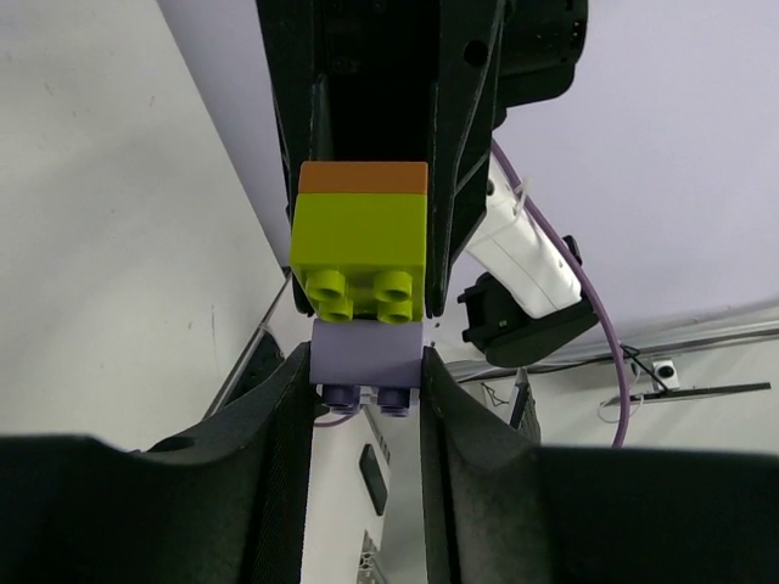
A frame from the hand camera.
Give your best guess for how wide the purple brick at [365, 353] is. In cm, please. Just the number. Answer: 1.8
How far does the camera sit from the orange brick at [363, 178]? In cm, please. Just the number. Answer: 11.4
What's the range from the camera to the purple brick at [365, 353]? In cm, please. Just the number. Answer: 13.3
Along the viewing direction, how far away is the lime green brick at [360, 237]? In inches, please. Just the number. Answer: 4.3
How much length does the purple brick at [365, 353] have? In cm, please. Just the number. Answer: 3.1
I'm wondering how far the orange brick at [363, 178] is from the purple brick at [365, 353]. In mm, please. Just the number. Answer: 48
